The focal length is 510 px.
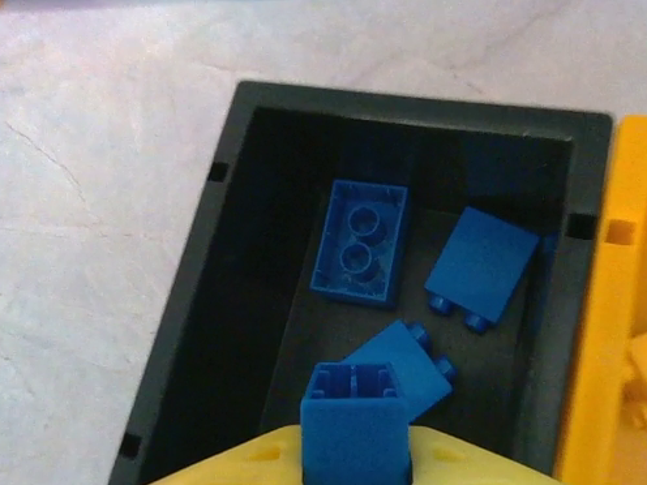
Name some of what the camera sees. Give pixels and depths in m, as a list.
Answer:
- blue brick [354, 424]: 0.070 m
- black bin [185, 340]: 0.161 m

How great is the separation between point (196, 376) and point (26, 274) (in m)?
0.17

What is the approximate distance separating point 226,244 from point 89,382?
136mm

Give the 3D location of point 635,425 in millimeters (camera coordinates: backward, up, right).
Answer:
(-178, -67, 114)

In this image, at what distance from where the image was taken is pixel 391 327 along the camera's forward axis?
0.19m

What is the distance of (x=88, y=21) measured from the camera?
329mm

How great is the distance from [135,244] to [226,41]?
123 millimetres

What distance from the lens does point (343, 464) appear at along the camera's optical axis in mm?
70

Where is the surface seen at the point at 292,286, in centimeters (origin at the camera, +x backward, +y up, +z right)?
(-22.8, -1.9, -1.3)

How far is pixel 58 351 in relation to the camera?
0.872 ft

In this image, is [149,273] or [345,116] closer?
[345,116]

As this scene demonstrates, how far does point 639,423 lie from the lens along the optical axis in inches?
6.40

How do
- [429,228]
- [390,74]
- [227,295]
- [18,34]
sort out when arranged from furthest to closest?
[18,34], [390,74], [429,228], [227,295]

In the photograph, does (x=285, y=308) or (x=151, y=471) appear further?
(x=285, y=308)

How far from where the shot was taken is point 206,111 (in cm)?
28.2

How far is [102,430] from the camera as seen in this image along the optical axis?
24.5cm

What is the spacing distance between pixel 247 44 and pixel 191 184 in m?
0.08

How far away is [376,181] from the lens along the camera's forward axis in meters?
0.21
